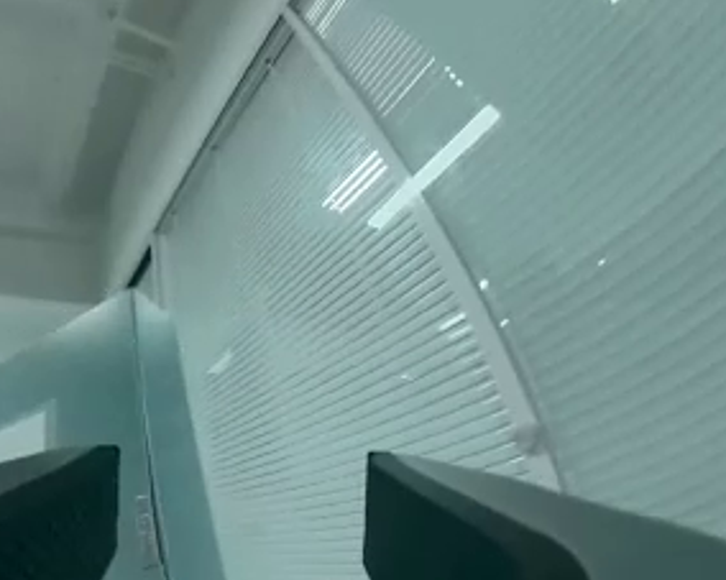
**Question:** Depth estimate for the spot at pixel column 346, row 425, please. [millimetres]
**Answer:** 698 millimetres.

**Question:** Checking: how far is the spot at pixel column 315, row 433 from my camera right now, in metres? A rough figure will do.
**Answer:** 0.74 metres.

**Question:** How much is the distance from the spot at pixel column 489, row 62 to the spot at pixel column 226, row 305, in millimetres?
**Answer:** 852 millimetres.

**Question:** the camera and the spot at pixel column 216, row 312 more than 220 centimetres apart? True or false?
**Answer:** False.

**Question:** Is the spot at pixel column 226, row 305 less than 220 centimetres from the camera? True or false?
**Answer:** True.

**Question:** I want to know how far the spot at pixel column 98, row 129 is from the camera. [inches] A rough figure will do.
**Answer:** 70 inches.

